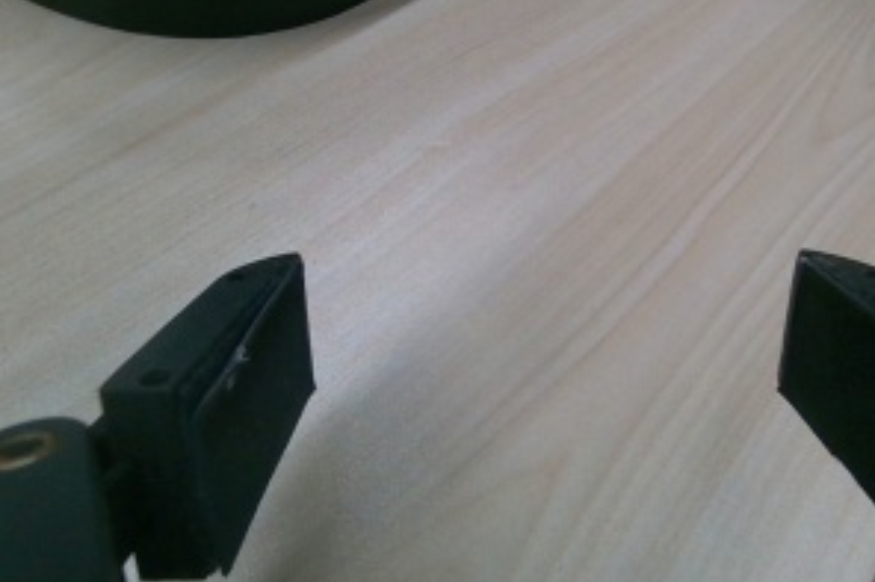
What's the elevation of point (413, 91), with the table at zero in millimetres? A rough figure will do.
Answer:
0 millimeters
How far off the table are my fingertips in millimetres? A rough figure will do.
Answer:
36 millimeters
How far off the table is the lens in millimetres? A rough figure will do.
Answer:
135 millimeters
